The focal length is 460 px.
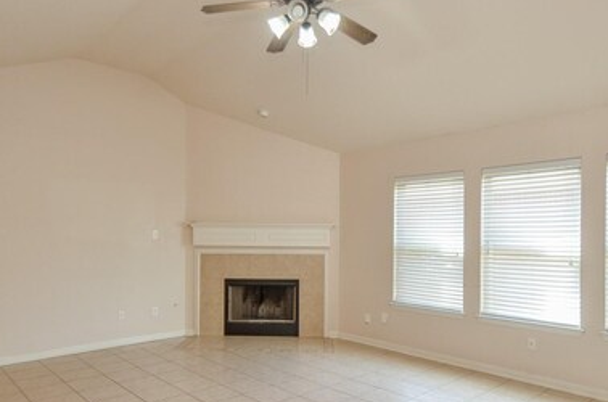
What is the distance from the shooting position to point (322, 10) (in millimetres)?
2681

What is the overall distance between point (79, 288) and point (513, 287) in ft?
16.0

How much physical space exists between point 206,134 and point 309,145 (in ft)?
4.76

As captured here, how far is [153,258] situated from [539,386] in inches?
186

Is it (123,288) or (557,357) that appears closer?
(557,357)

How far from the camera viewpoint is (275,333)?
6.17 meters

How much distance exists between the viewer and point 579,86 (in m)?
3.73

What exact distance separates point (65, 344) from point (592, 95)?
5973 mm

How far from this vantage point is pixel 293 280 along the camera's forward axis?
622 centimetres

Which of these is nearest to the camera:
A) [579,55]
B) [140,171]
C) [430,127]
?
[579,55]

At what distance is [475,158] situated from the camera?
15.8ft

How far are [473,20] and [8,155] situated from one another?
4.79 metres

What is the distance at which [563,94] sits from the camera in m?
3.88

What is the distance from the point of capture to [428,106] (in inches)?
180

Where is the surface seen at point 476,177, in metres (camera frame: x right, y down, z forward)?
(1.83, -0.24, 4.80)

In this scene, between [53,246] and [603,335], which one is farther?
[53,246]

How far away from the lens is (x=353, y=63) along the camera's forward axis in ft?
13.8

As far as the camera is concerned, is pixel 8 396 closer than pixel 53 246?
Yes

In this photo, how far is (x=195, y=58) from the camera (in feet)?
16.4

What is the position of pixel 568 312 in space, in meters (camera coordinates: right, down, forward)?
(2.44, 1.04, 4.12)

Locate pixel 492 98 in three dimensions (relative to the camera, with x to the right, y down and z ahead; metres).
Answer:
(1.72, -0.92, 4.17)

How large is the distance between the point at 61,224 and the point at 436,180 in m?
4.36

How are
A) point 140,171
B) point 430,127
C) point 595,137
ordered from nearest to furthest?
point 595,137
point 430,127
point 140,171
